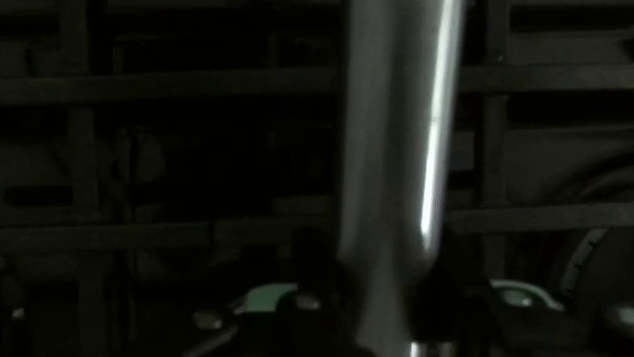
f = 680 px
(1) Identify the one closer to the camera: the steel handle located at <402, 124> or the spot at <282, 240>.
Solution: steel handle located at <402, 124>
(2) What's the z-distance of the spot at <603, 52> from the camera? Report lengths in inches. A rough figure will do.
Solution: 12
(3) i need the depth for the spot at <267, 225>
Report lengths in inches. A rough figure will do.
Solution: 9
